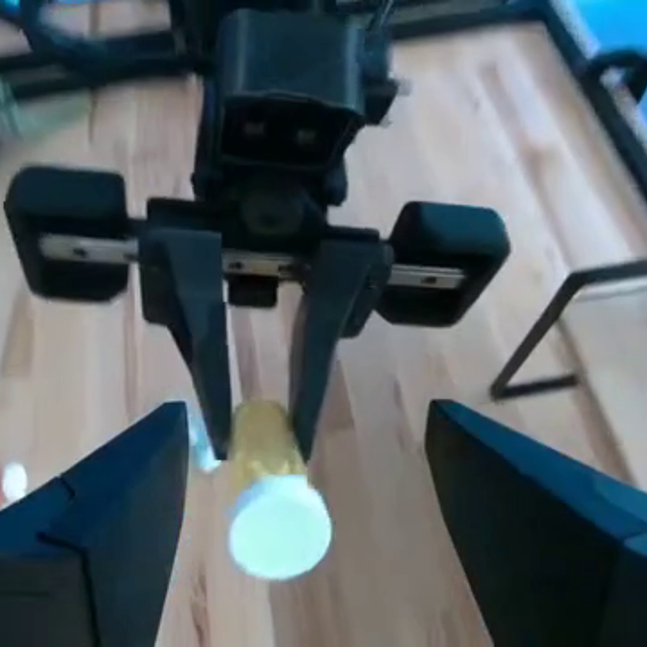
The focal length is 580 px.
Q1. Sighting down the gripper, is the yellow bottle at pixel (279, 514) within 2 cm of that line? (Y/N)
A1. N

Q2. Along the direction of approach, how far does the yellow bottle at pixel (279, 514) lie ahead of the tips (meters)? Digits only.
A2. 0.011

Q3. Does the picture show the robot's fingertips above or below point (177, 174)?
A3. below

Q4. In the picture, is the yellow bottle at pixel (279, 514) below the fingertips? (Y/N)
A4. Y

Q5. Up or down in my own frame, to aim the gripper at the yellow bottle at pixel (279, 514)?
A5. down

